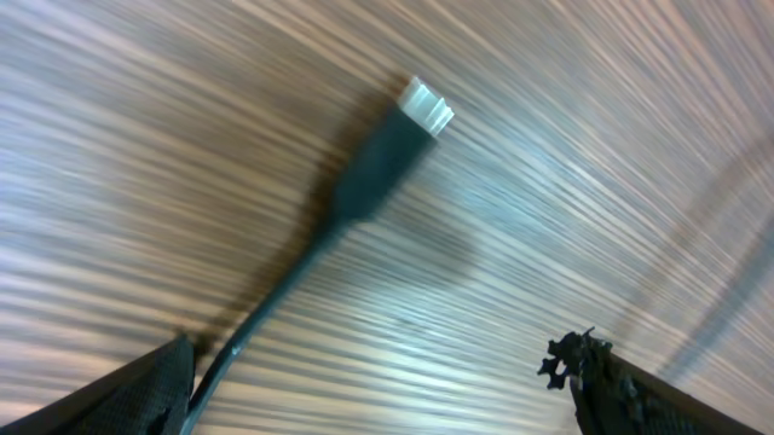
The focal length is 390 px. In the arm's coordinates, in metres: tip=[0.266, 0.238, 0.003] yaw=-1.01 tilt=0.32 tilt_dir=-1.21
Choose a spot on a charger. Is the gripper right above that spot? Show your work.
Charger: pixel (368, 169)
Going straight down, the gripper lands at: (366, 319)
Error right in the image ≈ 0.001 m
Error up in the image ≈ 0.044 m
Image right, in the arm's axes = (cos(yaw), sin(yaw)) = (cos(-1.01), sin(-1.01)) = (0.532, -0.847)
Image up, in the arm's axes = (-sin(yaw), cos(yaw)) = (0.847, 0.532)
Move = error right × image right + error up × image up = 0.001 × (0.532, -0.847) + 0.044 × (0.847, 0.532) = (0.038, 0.023) m
New position = tip + move = (0.266, 0.238) + (0.038, 0.023) = (0.304, 0.261) m
Distance to move = √(0.038² + 0.023²) = 0.044 m
Lined up (within 0.02 m)? 0.044 ≥ 0.02, so no
